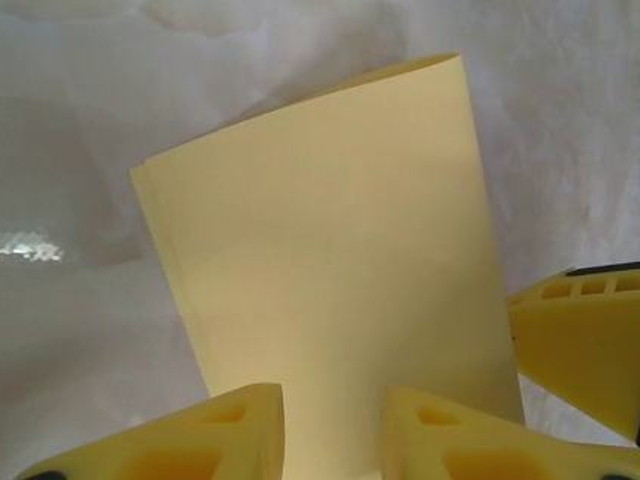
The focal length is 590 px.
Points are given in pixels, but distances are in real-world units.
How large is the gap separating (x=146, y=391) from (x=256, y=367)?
0.074ft

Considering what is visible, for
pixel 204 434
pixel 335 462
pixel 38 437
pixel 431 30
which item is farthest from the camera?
pixel 431 30

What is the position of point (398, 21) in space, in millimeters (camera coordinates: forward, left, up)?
(161, -22, 61)

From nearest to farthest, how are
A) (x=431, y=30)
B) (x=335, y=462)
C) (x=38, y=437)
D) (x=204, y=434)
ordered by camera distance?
(x=204, y=434), (x=38, y=437), (x=335, y=462), (x=431, y=30)

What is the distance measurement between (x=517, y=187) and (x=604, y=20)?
0.431ft

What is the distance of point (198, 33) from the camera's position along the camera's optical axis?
0.114 m

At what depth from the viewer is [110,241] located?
0.104 meters

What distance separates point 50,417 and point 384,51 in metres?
0.117

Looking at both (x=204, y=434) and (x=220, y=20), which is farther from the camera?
(x=220, y=20)

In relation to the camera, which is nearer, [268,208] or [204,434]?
[204,434]

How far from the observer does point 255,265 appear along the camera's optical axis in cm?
11.9

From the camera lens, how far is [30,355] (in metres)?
0.096

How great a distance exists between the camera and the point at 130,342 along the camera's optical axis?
0.109m

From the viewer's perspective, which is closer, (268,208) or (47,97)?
(47,97)

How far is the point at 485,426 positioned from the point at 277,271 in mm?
56

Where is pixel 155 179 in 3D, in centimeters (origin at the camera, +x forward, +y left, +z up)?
(11.0, 3.0, 1.1)

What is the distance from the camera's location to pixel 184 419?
8.0 centimetres

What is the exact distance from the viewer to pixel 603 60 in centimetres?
28.8

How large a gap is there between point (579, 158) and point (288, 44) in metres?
0.187

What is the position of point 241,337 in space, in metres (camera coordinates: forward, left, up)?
(0.122, 0.016, -0.020)

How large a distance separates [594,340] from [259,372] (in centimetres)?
11.0

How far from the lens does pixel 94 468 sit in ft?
0.220

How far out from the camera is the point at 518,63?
0.219 m
